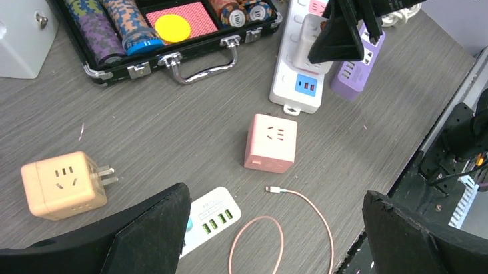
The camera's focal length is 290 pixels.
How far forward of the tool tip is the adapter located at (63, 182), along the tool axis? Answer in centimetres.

approx. 9.0 cm

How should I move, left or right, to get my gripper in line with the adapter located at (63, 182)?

left

